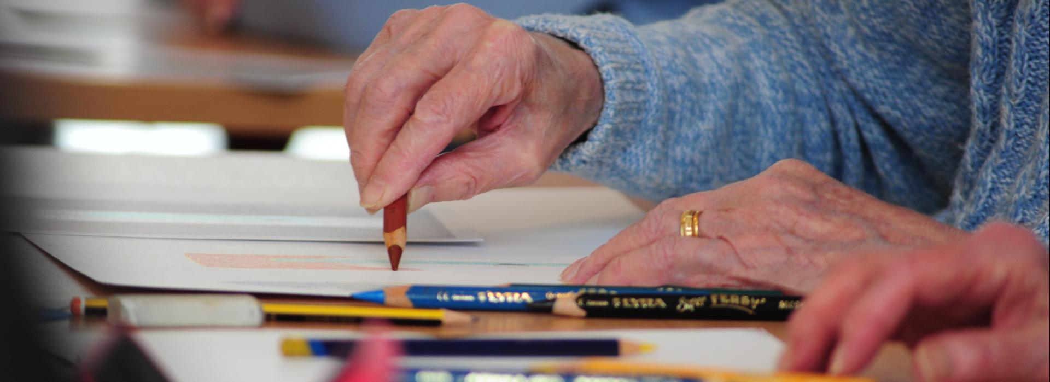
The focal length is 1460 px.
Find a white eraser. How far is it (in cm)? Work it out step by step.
Location: (184, 311)
Endpoints: (108, 311), (262, 311)
Apparent size = 262 - 108 = 154 px
Actual size: about 5.7 cm
Distance = focal length * actual size / apparent size = 1460 * 5.7 / 154 = 54.0 cm
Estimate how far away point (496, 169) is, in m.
0.76
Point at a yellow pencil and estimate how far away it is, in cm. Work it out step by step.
Location: (312, 311)
Endpoints: (69, 305), (472, 317)
Apparent size = sqrt((472 - 69)^2 + (317 - 305)^2) = 403 px
Actual size: about 15.1 cm
Distance = focal length * actual size / apparent size = 1460 * 15.1 / 403 = 54.7 cm
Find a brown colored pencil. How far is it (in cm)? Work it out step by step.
Location: (396, 229)
Endpoints: (393, 268), (401, 195)
Apparent size = sqrt((401 - 393)^2 + (268 - 195)^2) = 73 px
Actual size: about 3.4 cm
Distance = focal length * actual size / apparent size = 1460 * 3.4 / 73 = 68.0 cm
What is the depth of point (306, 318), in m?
0.55
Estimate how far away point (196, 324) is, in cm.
54.1
